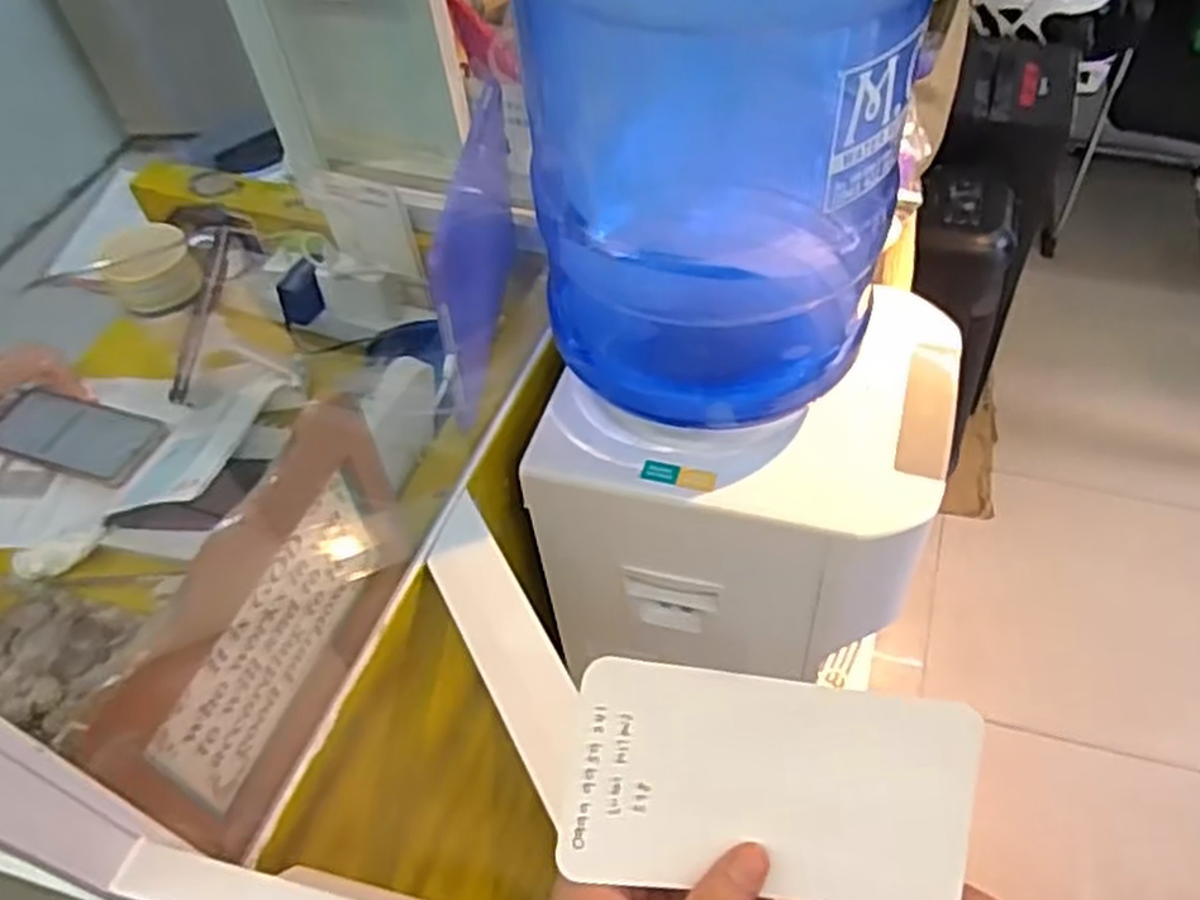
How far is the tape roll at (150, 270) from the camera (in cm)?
85.6
